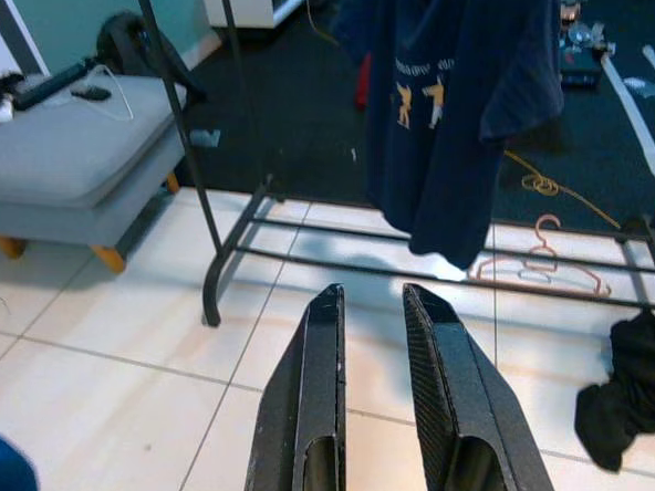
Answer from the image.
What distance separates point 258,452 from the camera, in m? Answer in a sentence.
Its depth is about 0.068 metres.
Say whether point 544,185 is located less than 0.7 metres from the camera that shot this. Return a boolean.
False
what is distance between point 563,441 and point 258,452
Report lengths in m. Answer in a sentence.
The distance is about 0.903 metres.
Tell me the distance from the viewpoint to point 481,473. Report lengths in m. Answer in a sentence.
I'd estimate 0.070 metres.
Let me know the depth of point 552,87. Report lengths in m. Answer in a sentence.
The camera is 0.471 metres from point 552,87.
